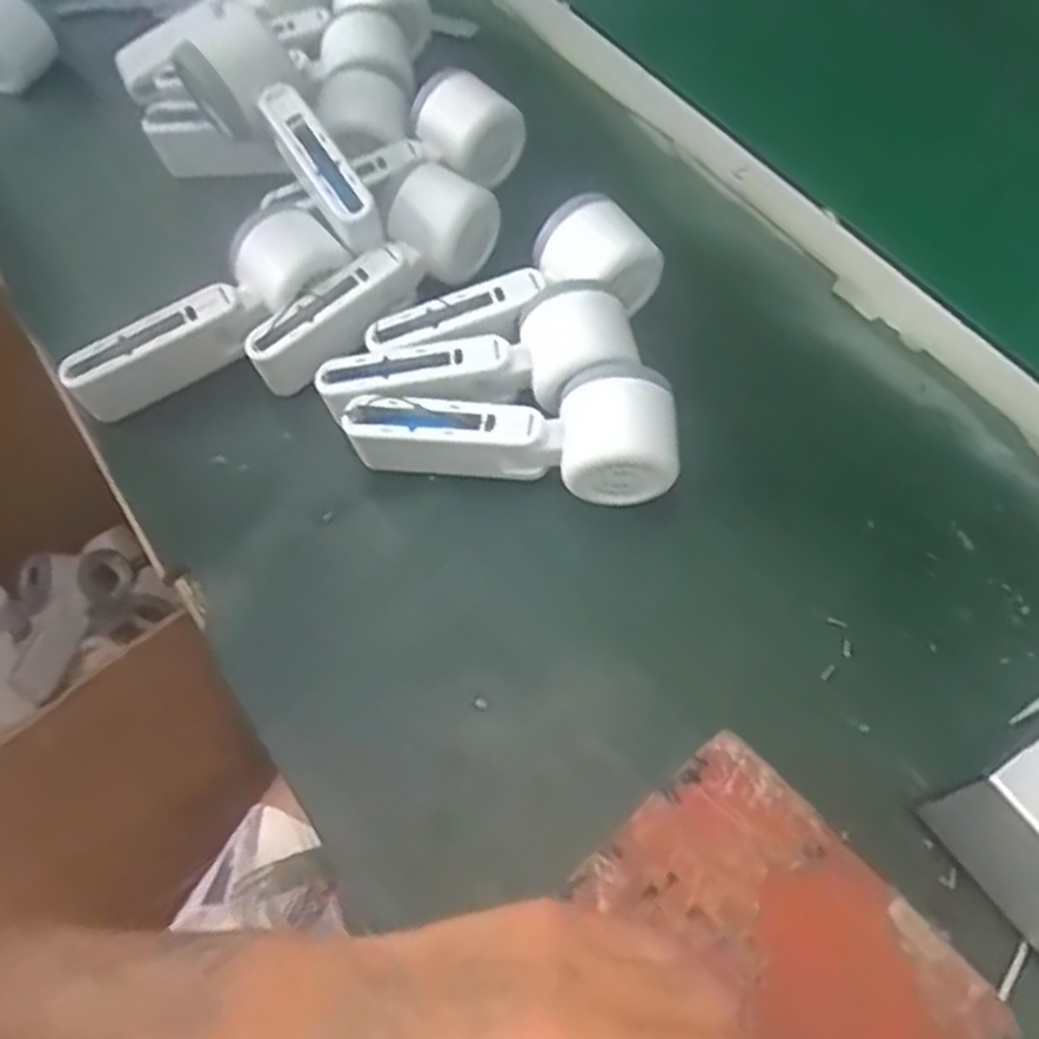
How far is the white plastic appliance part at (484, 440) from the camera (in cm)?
44.3
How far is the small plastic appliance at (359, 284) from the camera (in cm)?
49.0
